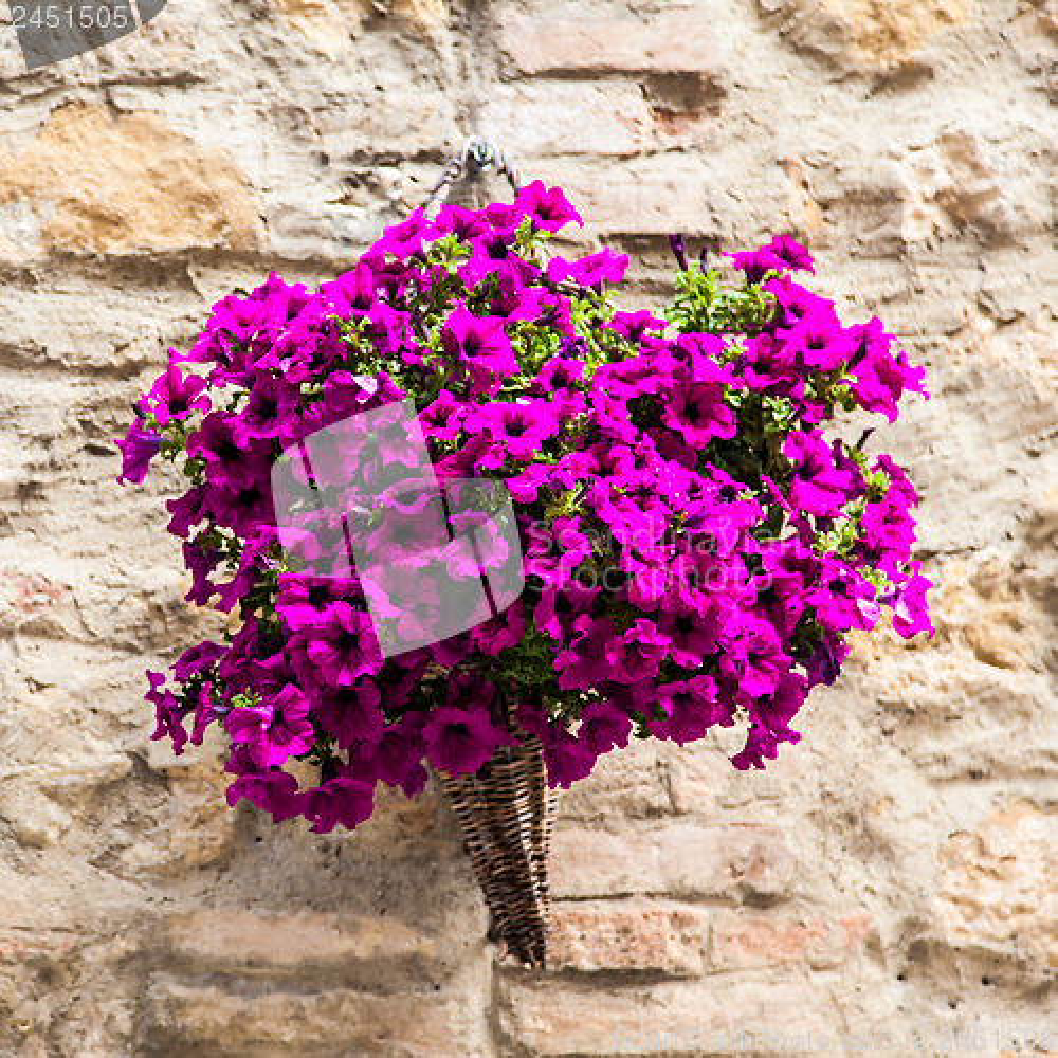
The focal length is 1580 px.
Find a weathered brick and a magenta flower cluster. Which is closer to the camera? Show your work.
Weathered brick: at (290, 938), depth ≈ 133.4 cm
Magenta flower cluster: at (595, 487), depth ≈ 106.8 cm
Compare the depths: 106.8 < 133.4
Answer: magenta flower cluster
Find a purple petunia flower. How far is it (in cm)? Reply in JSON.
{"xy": [515, 426], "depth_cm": 108.3}
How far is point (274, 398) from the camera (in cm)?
110.6
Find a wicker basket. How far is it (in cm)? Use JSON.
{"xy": [511, 845], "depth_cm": 122.0}
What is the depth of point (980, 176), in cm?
147.4
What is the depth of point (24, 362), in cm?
136.0
